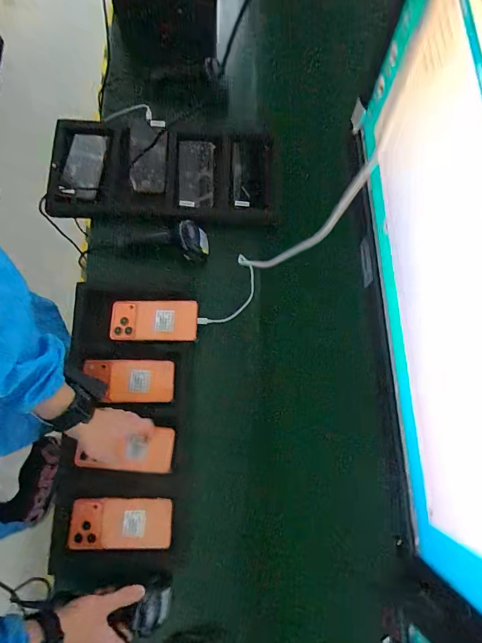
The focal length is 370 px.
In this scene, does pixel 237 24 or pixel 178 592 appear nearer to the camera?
pixel 178 592

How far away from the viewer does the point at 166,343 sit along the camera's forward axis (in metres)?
0.693

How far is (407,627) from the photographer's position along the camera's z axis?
0.233 meters

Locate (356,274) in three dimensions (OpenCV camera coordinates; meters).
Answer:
(0.186, -0.076, 0.591)

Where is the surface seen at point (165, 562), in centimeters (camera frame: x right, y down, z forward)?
(-12.5, 39.8, 60.8)

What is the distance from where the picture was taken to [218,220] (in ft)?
2.507

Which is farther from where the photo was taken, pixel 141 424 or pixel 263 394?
pixel 263 394

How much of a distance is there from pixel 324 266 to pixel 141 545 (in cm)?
55.2

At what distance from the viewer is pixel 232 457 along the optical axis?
669mm

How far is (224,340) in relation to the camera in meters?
0.693

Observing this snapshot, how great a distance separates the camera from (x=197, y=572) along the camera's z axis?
612 millimetres

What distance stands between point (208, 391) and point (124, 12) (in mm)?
967

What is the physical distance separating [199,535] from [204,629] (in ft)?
0.437

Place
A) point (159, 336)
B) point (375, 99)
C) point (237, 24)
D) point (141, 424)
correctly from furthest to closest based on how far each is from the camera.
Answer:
point (237, 24), point (159, 336), point (141, 424), point (375, 99)

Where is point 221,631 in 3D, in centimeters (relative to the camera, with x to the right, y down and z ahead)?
(-3.1, 49.6, 58.8)

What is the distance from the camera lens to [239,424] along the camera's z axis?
68.7 cm

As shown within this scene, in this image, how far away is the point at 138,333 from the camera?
690 mm

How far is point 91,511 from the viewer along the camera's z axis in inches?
23.92

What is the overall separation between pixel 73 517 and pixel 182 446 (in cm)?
20.3

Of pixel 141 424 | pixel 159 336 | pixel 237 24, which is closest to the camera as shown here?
pixel 141 424

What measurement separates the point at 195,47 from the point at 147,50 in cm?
18.5

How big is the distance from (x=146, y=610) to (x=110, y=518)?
0.469ft
